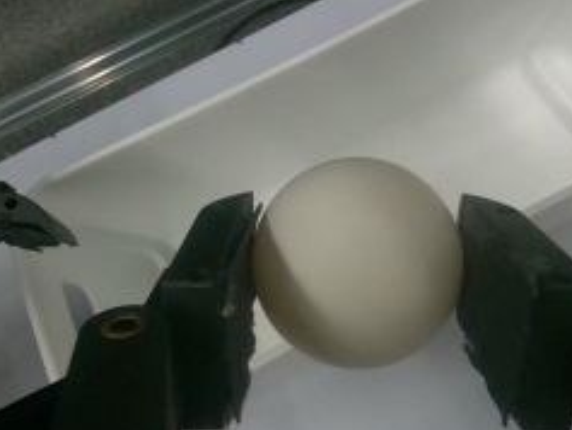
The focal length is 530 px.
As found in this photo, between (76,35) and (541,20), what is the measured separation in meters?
1.226

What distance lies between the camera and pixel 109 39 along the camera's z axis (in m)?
1.236

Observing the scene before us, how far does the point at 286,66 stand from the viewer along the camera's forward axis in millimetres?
201

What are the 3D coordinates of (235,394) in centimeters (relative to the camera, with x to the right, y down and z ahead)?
(-0.7, 2.7, 7.9)

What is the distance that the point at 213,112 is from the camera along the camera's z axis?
20.5 centimetres

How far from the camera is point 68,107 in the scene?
1.209m

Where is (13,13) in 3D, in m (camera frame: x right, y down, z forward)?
(-0.670, -0.497, 1.302)

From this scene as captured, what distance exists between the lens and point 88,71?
1.221 meters

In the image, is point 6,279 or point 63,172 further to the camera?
point 6,279

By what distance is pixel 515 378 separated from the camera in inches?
2.97

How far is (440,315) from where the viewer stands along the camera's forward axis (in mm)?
90

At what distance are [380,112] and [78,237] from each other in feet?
0.507

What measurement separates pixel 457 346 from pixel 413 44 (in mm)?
140

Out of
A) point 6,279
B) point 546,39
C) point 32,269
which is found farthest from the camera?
point 6,279

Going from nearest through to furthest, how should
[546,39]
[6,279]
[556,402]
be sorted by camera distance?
1. [556,402]
2. [546,39]
3. [6,279]

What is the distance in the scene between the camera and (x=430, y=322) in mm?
89

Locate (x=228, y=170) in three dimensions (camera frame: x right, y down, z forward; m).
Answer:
(-0.027, -0.021, 0.248)

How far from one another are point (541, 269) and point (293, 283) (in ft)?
0.130

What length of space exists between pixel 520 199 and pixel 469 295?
195 millimetres

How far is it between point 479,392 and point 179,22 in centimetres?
116.0

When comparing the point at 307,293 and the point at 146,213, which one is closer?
the point at 307,293

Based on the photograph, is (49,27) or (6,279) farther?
(49,27)

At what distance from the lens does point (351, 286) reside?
8.7 centimetres
